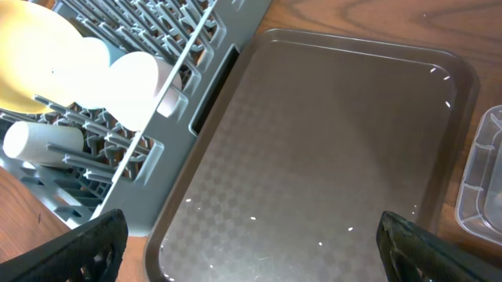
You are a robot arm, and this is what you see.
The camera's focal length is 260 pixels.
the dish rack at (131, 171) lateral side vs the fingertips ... Left.
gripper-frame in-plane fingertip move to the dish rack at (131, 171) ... 15 centimeters to the left, 10 centimeters down.
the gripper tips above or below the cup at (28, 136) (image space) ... Below.
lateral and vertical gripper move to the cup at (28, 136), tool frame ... 33 centimeters to the left, 8 centimeters down.
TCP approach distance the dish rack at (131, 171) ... 20 centimeters.
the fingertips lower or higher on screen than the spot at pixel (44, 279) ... Higher.
